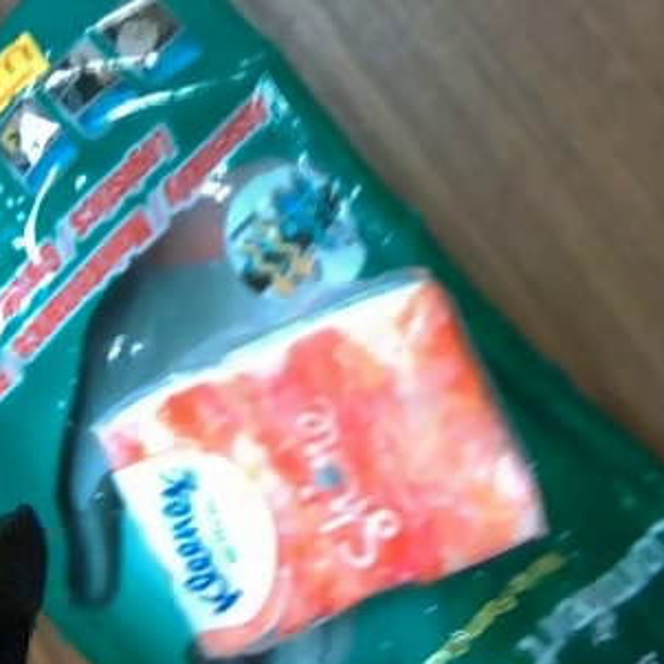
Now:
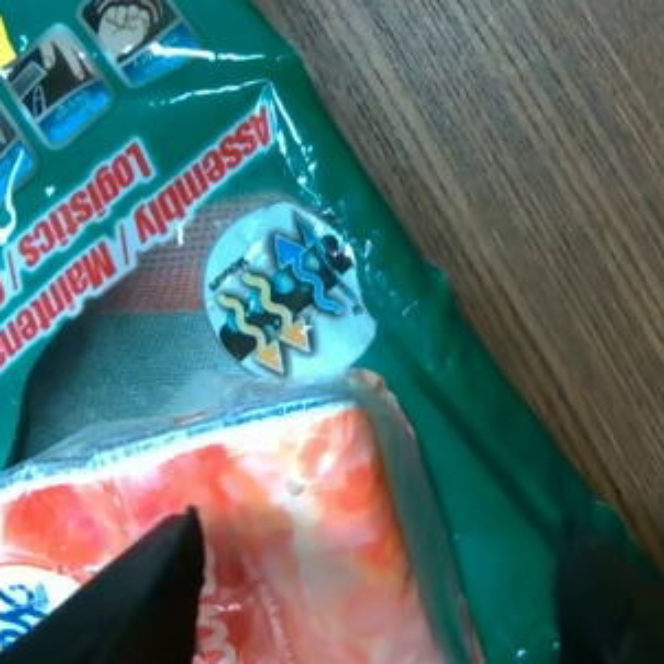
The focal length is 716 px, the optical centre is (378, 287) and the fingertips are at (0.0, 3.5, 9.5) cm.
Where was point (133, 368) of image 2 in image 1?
[175, 309]
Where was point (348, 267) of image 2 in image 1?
[341, 208]
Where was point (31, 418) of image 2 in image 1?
[91, 362]
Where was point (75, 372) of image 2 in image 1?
[125, 319]
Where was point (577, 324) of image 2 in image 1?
[514, 239]
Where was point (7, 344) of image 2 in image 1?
[67, 301]
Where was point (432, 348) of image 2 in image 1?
[410, 264]
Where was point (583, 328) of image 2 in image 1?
[519, 242]
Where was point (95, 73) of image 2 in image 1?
[118, 75]
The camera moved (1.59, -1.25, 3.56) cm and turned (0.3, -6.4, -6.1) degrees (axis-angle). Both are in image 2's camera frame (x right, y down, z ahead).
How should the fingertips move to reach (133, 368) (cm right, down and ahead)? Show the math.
In image 1: (175, 309)
Lens distortion: small
Corrected for the turn = (175, 309) rotated by (-0.3, 6.4, 6.1) degrees = (258, 295)
Disparity in x = 258 - 133 = 125 px
Pixels from centre = 258 - 378 = -120 px
Depth = (focal length · move right - pixels from centre · move ahead) / disparity = (716 · 1.59 - (-120) · 3.56) / 125 = (1138.44 - (-427.2)) / 125 = 1565.64 / 125 = 12.5 cm
Right of the camera = (x - centre x) · depth / focal length = (133 - 378) · 12.5 / 716 = -4.3 cm
Down from the camera = (y - centre y) · depth / focal length = (368 - 287) · 12.5 / 716 = 1.4 cm
From the fingertips = (right, down, depth) - fingertips = (-4.3, 1.4, 12.5) - (0.0, 3.5, 9.5) = (-4.3, -2.1, 3.0) cm
Between the fingers? no
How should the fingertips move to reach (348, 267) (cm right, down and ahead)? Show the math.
In image 1: (341, 208)
Lens distortion: small
Corrected for the turn = (341, 208) rotated by (-0.3, 6.4, 6.1) degrees = (429, 212)
Disparity in x = 429 - 348 = 81 px
Pixels from centre = 429 - 378 = 51 px
Depth = (focal length · move right - pixels from centre · move ahead) / disparity = (716 · 1.59 - 51 · 3.56) / 81 = (1138.44 - 181.56) / 81 = 956.88 / 81 = 11.8 cm
Right of the camera = (x - centre x) · depth / focal length = (348 - 378) · 11.8 / 716 = -0.5 cm
Down from the camera = (y - centre y) · depth / focal length = (267 - 287) · 11.8 / 716 = -0.3 cm
From the fingertips = (right, down, depth) - fingertips = (-0.5, -0.3, 11.8) - (0.0, 3.5, 9.5) = (-0.5, -3.8, 2.3) cm
Between the fingers? no
